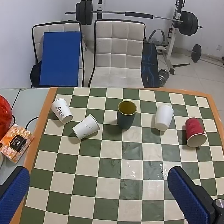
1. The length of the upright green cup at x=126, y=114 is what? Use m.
0.119 m.
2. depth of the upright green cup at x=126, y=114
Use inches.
26.5 in.
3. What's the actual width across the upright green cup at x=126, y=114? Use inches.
2.6 in.
